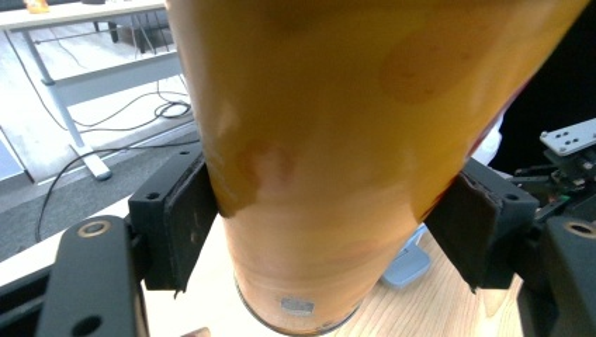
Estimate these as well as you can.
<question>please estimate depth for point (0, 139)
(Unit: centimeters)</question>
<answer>About 138.0 cm.</answer>
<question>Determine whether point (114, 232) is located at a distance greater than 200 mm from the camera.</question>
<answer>No.</answer>
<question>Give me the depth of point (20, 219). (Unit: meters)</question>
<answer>About 1.267 m.</answer>
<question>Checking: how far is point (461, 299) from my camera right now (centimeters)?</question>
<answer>About 35.9 cm.</answer>
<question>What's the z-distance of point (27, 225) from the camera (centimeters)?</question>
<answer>About 124.6 cm.</answer>
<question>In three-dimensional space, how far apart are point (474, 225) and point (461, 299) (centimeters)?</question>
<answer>About 34.6 cm.</answer>
